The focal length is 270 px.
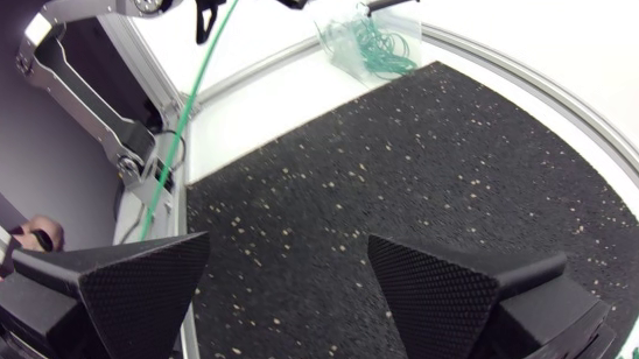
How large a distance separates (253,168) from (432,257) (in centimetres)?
39.9

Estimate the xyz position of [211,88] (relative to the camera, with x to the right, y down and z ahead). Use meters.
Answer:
(-0.322, -0.277, 0.719)

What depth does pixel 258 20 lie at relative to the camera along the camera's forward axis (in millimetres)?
656

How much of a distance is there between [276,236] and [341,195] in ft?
0.327

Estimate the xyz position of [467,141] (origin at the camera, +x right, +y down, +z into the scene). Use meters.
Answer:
(0.215, -0.052, 0.340)

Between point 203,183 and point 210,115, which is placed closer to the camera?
point 203,183

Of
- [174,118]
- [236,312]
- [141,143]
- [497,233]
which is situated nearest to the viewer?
[497,233]

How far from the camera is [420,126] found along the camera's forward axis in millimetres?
389

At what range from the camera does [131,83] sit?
1.924 m

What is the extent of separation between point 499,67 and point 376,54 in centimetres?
27.7

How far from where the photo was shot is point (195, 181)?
1.546 ft

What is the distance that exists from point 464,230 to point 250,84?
678mm

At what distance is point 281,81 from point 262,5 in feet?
0.814

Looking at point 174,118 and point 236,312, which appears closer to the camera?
point 236,312

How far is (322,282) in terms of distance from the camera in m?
0.278

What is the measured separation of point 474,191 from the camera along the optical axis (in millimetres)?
289

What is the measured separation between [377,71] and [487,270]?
0.496 meters

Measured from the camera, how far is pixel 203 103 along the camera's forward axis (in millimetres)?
717

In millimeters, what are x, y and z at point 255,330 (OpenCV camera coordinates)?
(-67, 171, 257)

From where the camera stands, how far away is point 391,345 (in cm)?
21.1

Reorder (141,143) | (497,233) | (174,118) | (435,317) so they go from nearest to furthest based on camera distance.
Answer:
(435,317), (497,233), (141,143), (174,118)

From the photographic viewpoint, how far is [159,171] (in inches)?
16.25

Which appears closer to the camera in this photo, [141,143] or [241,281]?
[241,281]
